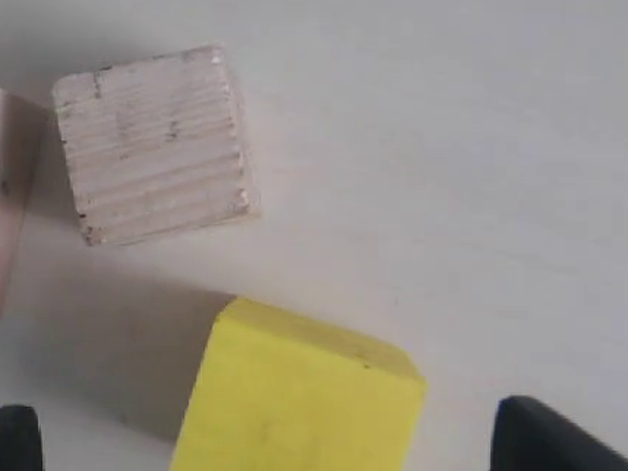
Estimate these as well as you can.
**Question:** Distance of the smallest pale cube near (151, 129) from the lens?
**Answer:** Roughly 205 mm.

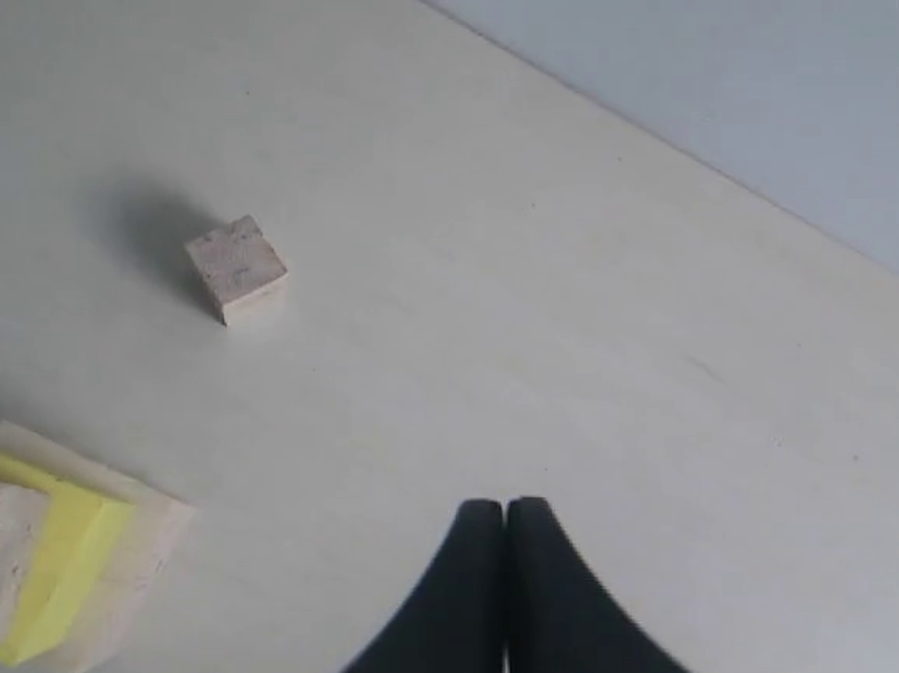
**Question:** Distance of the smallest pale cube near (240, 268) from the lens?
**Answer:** Roughly 397 mm.

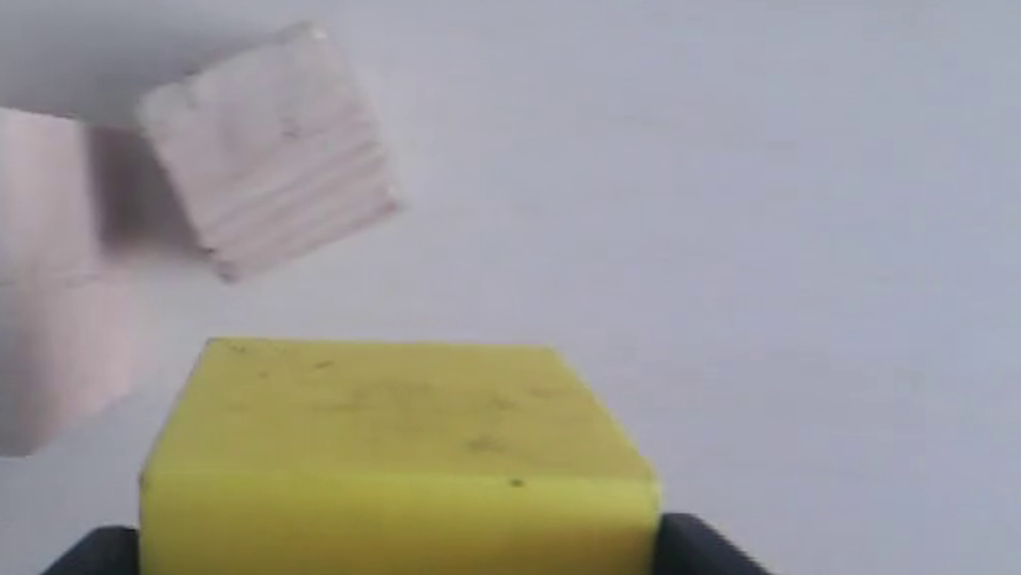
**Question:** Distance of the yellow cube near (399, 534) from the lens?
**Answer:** Roughly 104 mm.

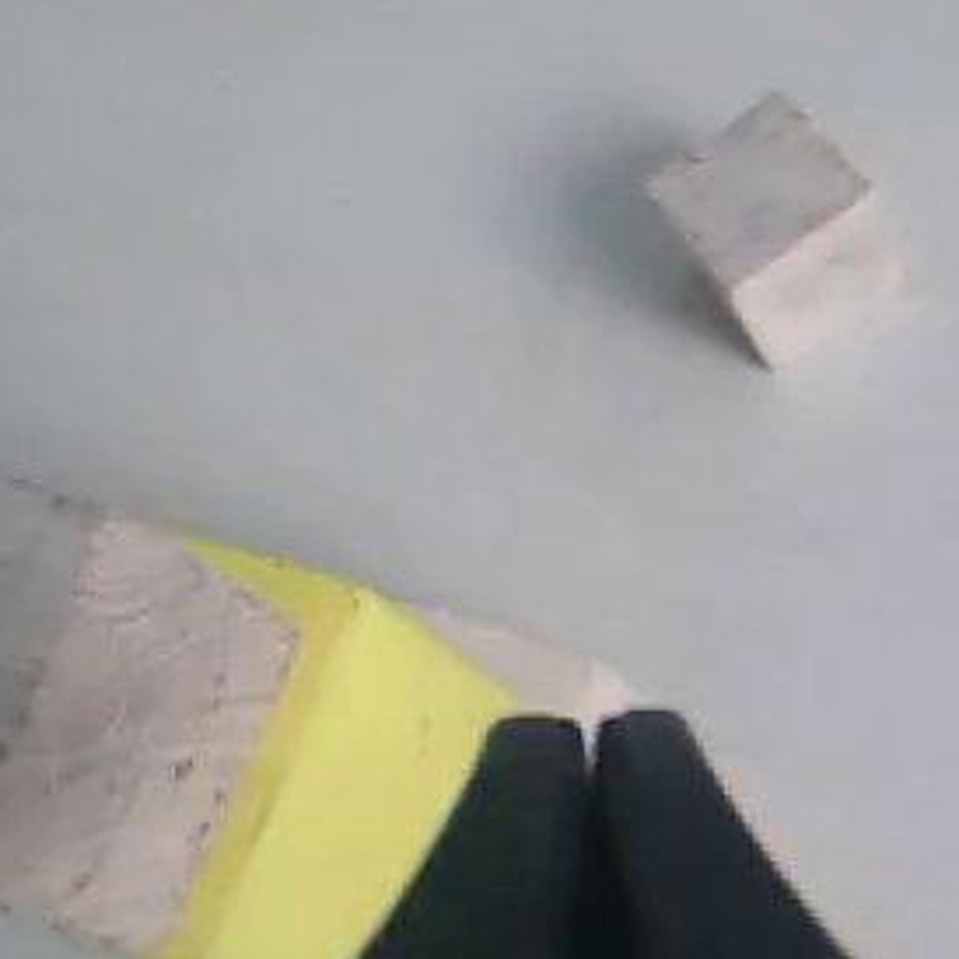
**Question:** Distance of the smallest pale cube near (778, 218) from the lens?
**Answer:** Roughly 375 mm.

